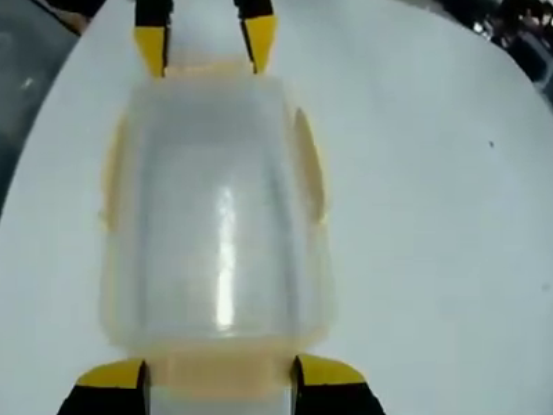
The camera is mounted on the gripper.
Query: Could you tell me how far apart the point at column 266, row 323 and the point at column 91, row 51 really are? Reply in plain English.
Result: Approximately 39.3 cm.
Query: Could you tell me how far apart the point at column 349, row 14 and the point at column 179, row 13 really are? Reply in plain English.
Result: Approximately 29.9 cm.
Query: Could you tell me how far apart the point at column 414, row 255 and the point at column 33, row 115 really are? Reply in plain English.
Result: Approximately 44.1 cm.
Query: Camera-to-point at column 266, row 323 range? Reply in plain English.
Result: It's roughly 17.7 cm from the lens.
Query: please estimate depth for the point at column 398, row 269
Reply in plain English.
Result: 22.3 cm or so.
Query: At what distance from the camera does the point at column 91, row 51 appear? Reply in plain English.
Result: It's about 29.8 cm away.
